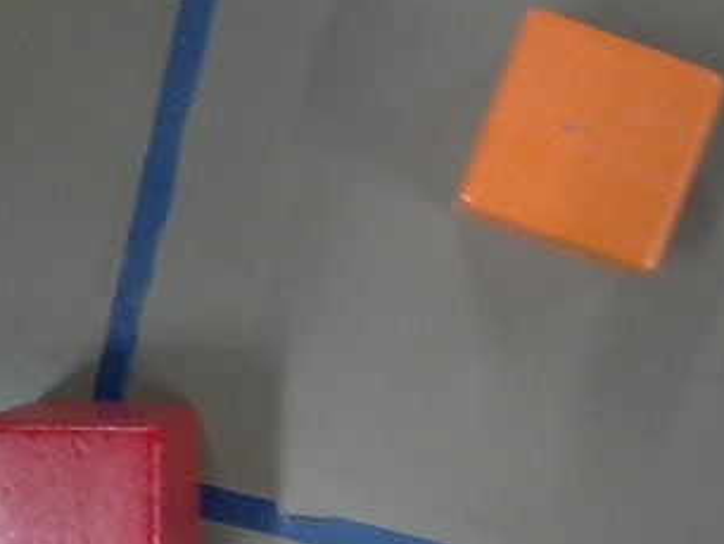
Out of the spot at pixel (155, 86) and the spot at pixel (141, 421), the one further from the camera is the spot at pixel (155, 86).
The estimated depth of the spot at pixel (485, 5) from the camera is 0.313m.
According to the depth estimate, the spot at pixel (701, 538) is 0.309m from the camera.
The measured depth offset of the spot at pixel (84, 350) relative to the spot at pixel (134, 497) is 0.053m.
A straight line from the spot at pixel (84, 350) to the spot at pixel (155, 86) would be 0.078m long.
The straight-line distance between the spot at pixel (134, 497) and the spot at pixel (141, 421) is 0.019m.
